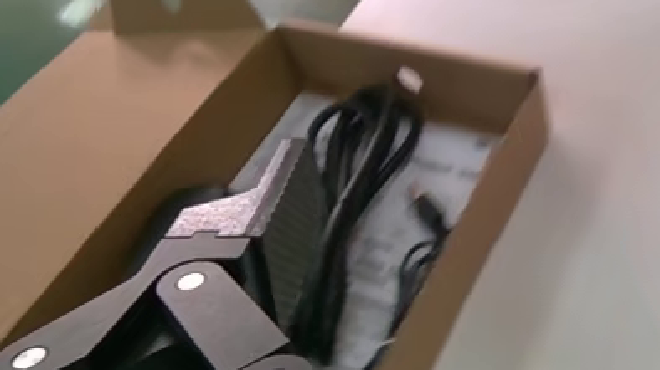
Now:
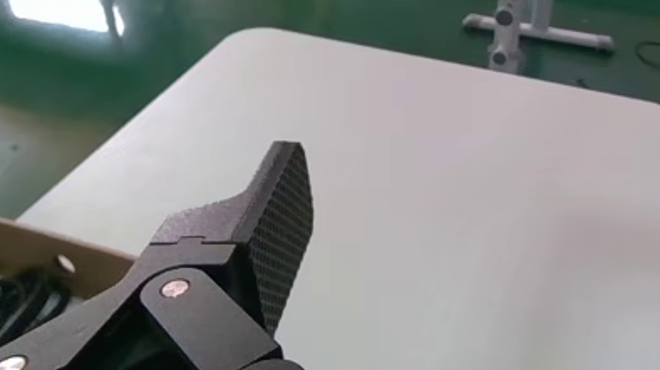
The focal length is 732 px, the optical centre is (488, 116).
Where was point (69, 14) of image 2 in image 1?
out of view
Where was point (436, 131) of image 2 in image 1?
out of view
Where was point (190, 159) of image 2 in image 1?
out of view
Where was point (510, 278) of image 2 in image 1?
out of view
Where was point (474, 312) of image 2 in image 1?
out of view
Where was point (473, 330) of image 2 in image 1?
out of view
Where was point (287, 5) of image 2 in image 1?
out of view
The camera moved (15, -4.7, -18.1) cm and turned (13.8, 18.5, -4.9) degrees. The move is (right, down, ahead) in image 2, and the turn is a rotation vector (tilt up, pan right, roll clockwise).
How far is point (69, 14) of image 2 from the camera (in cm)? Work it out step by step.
Same point in image 1: out of view, so can't triangulate
Depth by eye: about 245.3 cm
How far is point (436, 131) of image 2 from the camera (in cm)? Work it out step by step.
Same point in image 1: out of view, so can't triangulate
Depth by eye: about 81.3 cm
